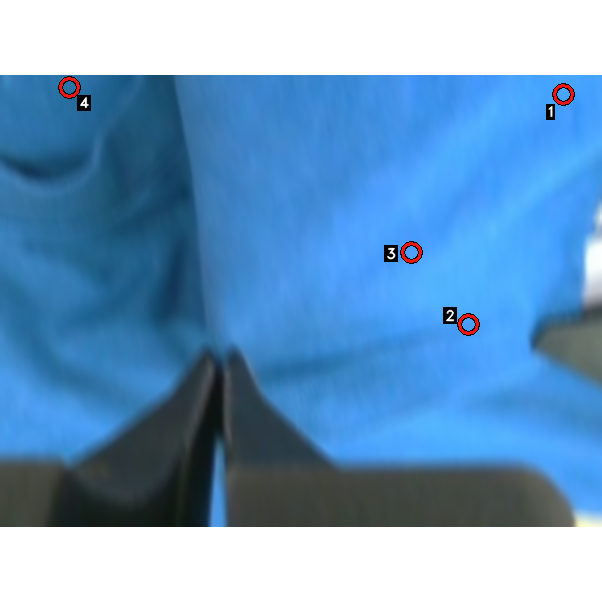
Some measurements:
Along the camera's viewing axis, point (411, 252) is 20.2 centimetres out.
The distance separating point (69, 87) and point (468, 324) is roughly 16.8 centimetres.
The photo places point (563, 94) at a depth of 20.6 centimetres.
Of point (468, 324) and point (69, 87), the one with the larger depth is point (468, 324).
